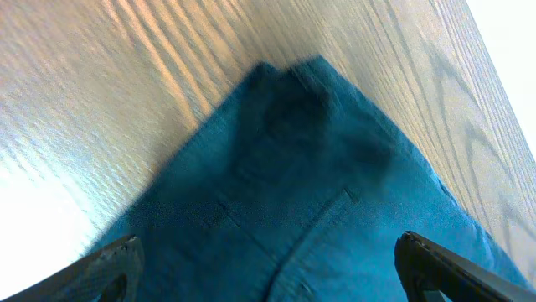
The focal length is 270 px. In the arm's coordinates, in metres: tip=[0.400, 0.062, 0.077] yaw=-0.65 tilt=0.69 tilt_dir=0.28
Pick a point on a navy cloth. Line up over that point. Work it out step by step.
Navy cloth: at (274, 212)
Where the gripper would land: (205, 213)
Error right in the picture ~ 0.049 m
Error up in the picture ~ -0.002 m
Picture right, in the arm's axes = (cos(yaw), sin(yaw)) = (cos(-0.65), sin(-0.65)) = (0.796, -0.605)
Picture up, in the arm's axes = (-sin(yaw), cos(yaw)) = (0.605, 0.796)
Move = error right * picture right + error up * picture up = 0.049 * (0.796, -0.605) + (-0.002) * (0.605, 0.796) = (0.038, -0.031) m
Target = tip + move = (0.400, 0.062) + (0.038, -0.031) = (0.438, 0.031) m
Length of the move = sqrt(0.038**2 + (-0.031)**2) = 0.049 m
Already lined up (within 0.02 m)? 0.049 >= 0.02, so no
